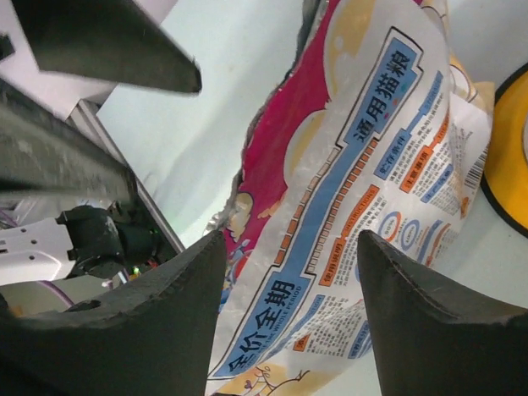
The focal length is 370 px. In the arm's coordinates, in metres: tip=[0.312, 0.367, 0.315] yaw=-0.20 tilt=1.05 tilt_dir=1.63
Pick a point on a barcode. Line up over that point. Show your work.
Barcode: at (474, 175)
Spot straight below the gripper: (342, 236)
Gap right in the image ≈ 0.076 m
Gap up in the image ≈ 0.048 m
Image right, in the arm's axes = (cos(yaw), sin(yaw)) = (cos(-0.20), sin(-0.20)) = (0.980, -0.199)
Image up, in the arm's axes = (-sin(yaw), cos(yaw)) = (0.199, 0.980)
Move = gap right · image right + gap up · image up = 0.076 · (0.980, -0.199) + 0.048 · (0.199, 0.980) = (0.084, 0.032) m
Goal = tip + move = (0.312, 0.367) + (0.084, 0.032) = (0.396, 0.399) m
Distance to move = √(0.084² + 0.032²) = 0.090 m
Lined up before the move (within 0.02 m)? 0.090 ≥ 0.02, so no
